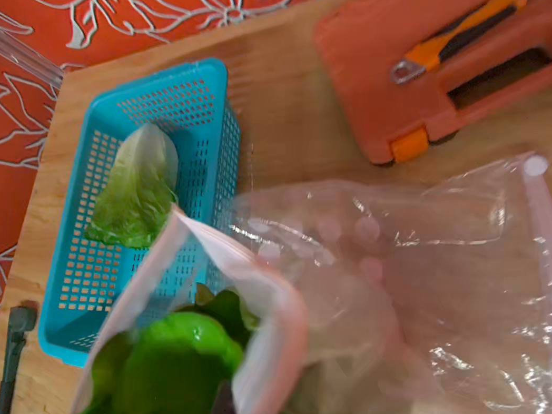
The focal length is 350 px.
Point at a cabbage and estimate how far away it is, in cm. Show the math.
Location: (133, 203)
Edge pixels: (117, 243), (164, 134)
Apparent span = √((164 - 117)² + (243 - 134)²) = 119 px
Actual span ≈ 16.5 cm
Distance from the camera = focal length × actual span / apparent span = 350 × 16.5 / 119 = 48.5 cm
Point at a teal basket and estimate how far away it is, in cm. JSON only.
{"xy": [179, 100], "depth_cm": 50.9}
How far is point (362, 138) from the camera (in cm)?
37.7
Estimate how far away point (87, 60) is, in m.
0.81
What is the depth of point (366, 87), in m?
0.39
